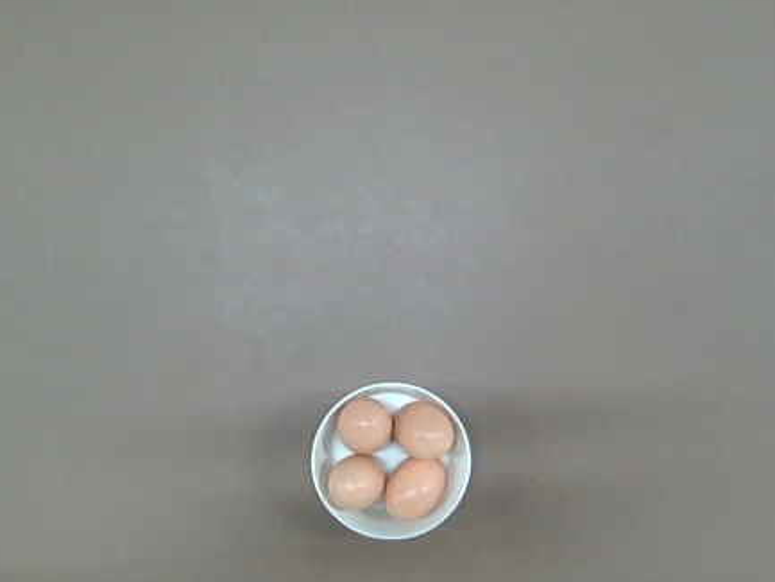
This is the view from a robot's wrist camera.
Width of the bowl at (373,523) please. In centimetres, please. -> Somewhere near 12.0 cm.
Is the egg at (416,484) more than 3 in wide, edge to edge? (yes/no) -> No
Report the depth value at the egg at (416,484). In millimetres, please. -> Around 517 mm.
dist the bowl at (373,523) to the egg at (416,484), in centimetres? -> Straight line: 4.7 cm.
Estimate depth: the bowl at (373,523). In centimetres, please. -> 53.0 cm or so.
